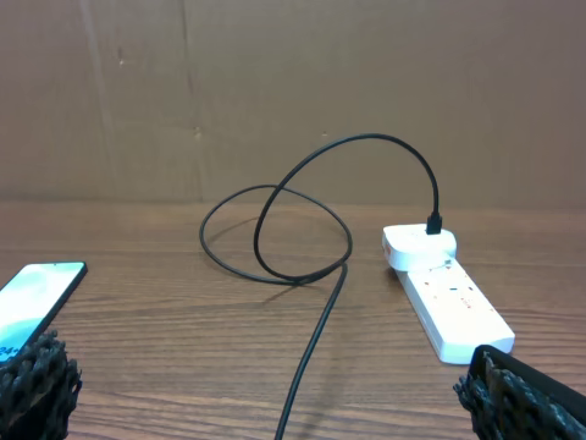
> How far does the small elongated white power strip near (464, 324) sit from the gripper fingertips? Tell me briefly.
The small elongated white power strip near (464, 324) is 11.6 inches away.
> The phone near (16, 315) is on the left or the right of the end effector? Tell me briefly.
Left, that's it.
> How far does the camera sit from the phone near (16, 315)? Tell me briefly.
15.1 inches or so.
